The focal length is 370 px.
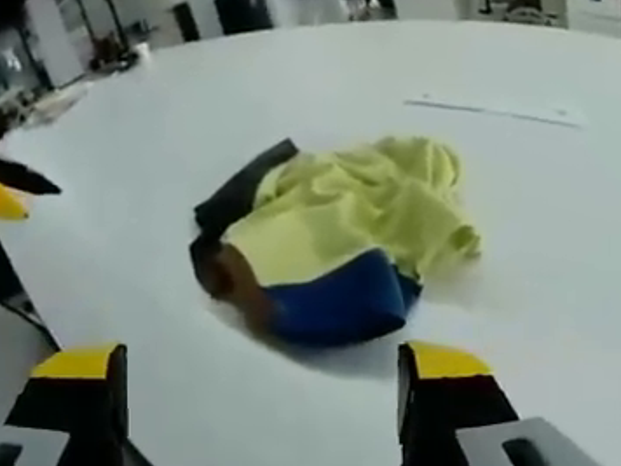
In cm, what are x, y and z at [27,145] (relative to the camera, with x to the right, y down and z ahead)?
(-94.2, -26.8, 94.4)

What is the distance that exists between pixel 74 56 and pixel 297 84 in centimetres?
648.0

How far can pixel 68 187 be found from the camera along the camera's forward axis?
0.59m

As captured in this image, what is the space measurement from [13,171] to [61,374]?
312mm

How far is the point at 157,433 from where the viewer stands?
0.765 ft

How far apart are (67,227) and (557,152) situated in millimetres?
698

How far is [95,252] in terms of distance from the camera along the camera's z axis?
16.60 inches

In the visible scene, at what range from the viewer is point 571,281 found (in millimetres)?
255

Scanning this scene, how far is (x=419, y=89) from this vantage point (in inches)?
22.88

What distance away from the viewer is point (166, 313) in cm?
32.8

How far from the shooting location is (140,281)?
367 mm

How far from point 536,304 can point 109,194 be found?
0.59 meters

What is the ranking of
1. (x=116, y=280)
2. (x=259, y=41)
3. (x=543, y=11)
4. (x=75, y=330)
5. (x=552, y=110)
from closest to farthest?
1. (x=75, y=330)
2. (x=116, y=280)
3. (x=552, y=110)
4. (x=259, y=41)
5. (x=543, y=11)

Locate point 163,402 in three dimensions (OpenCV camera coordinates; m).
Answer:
(-0.110, 0.138, 0.254)

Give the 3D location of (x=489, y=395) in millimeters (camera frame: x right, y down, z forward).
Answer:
(43, 39, 74)

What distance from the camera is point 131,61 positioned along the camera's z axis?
1475 millimetres

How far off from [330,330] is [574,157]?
36.4 centimetres

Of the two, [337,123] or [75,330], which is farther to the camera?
[337,123]

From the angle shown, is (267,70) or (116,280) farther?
(267,70)

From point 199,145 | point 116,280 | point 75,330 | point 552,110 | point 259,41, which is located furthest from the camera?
point 259,41

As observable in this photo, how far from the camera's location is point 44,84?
15.512 ft

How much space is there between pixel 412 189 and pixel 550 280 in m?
0.15

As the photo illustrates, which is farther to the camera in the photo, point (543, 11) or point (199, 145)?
point (543, 11)
